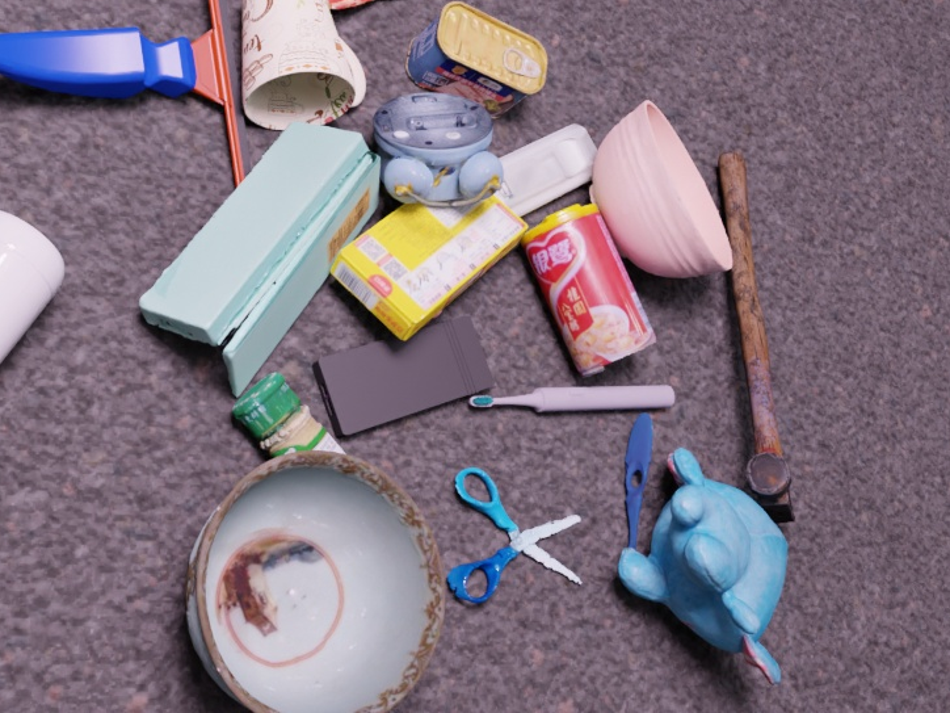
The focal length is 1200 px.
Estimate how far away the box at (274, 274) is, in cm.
83.0
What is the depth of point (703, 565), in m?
0.817
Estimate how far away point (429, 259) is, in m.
0.874
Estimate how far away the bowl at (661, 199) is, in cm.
98.1
